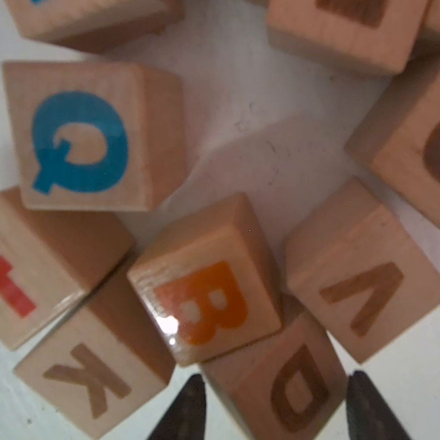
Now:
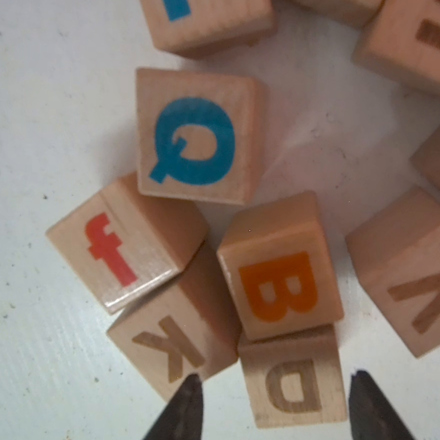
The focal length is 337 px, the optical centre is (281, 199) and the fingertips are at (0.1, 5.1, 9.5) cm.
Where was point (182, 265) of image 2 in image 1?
[89, 286]
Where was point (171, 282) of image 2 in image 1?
[80, 306]
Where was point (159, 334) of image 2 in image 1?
[74, 365]
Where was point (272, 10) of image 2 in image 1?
out of view
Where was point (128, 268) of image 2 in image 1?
[24, 296]
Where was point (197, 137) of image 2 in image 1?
[82, 137]
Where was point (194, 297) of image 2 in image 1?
[110, 320]
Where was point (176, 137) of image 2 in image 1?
[58, 139]
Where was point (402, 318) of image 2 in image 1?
[339, 322]
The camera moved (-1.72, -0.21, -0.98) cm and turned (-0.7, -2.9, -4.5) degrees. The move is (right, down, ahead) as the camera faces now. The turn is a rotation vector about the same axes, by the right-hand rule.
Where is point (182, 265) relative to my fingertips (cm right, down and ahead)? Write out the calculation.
Same point in image 1: (89, 286)
Lens distortion: small
Corrected for the turn = (89, 286) rotated by (0.7, 2.9, 4.5) degrees = (106, 265)
Parallax in x = 106 - 182 = -76 px
Pixels from centre = 106 - 281 = -175 px
Depth = (focal length · move right - pixels from centre · move ahead) / parallax = (337 · (-1.72) - (-175) · (-0.98)) / (-76) = (-579.64 - 171.5) / (-76) = -751.14 / (-76) = 9.9 cm
Right of the camera = (x - centre x) · depth / focal length = (182 - 281) · 9.9 / 337 = -2.9 cm
Down from the camera = (y - centre y) · depth / focal length = (265 - 199) · 9.9 / 337 = 1.9 cm
Offset = (right, down, depth) - fingertips = (-2.9, 1.9, 9.9) - (0.1, 5.1, 9.5) = (-3.0, -3.2, 0.4) cm
Between the fingers? no
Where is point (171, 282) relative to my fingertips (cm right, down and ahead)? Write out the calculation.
Same point in image 1: (80, 306)
Lens distortion: small
Corrected for the turn = (80, 306) rotated by (0.7, 2.9, 4.5) degrees = (96, 284)
Parallax in x = 96 - 171 = -75 px
Pixels from centre = 96 - 281 = -185 px
Depth = (focal length · move right - pixels from centre · move ahead) / parallax = (337 · (-1.72) - (-185) · (-0.98)) / (-75) = (-579.64 - 181.3) / (-75) = -760.94 / (-75) = 10.1 cm
Right of the camera ≈ -3.3 cm
Down from the camera ≈ 2.3 cm
Offset = (right, down, depth) - fingertips = (-3.3, 2.3, 10.1) - (0.1, 5.1, 9.5) = (-3.4, -2.8, 0.6) cm
Between the fingers? no
